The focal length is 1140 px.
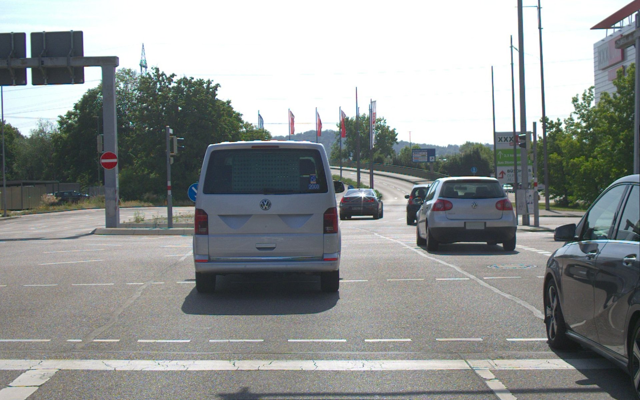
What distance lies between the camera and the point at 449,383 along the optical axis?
8437 mm

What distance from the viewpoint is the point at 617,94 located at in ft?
202

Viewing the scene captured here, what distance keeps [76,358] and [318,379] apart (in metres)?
2.27

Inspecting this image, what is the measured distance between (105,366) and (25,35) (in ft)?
106

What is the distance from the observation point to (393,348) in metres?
10.1

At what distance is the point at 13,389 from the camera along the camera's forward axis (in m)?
8.11

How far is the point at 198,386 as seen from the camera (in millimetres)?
8335

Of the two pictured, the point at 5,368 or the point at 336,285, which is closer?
the point at 5,368

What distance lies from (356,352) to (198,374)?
1.73 m

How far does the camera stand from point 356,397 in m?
7.88

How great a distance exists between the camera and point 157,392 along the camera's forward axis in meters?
8.15

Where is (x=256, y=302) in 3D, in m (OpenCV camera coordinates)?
(-0.73, 1.28, 13.73)

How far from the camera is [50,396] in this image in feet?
26.1

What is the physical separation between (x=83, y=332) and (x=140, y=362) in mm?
1878

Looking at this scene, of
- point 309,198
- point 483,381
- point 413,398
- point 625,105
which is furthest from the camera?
point 625,105

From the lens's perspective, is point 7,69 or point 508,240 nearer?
point 508,240

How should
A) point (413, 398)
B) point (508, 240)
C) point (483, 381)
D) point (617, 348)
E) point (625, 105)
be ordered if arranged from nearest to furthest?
1. point (413, 398)
2. point (483, 381)
3. point (617, 348)
4. point (508, 240)
5. point (625, 105)

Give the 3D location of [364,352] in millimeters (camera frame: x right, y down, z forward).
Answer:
(405, 1362, 10005)

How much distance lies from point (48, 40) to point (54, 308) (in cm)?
2785

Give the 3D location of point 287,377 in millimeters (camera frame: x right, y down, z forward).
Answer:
(-230, 1380, 8734)

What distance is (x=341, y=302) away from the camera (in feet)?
45.0

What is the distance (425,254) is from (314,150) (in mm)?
8531
